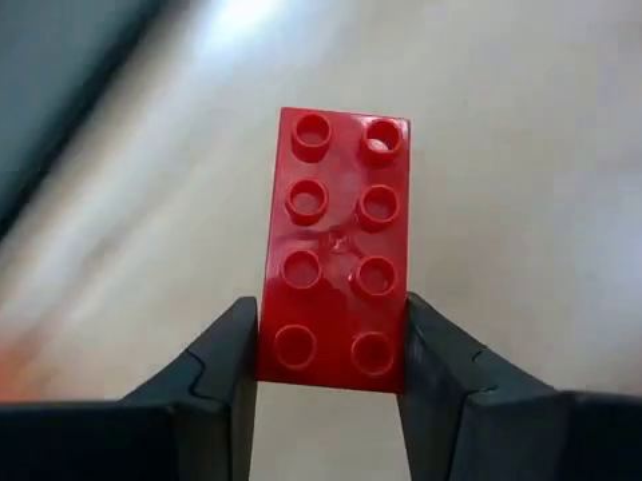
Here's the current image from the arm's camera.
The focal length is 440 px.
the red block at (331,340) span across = 0.029m
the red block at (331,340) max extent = 0.060m
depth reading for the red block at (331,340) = 0.088m
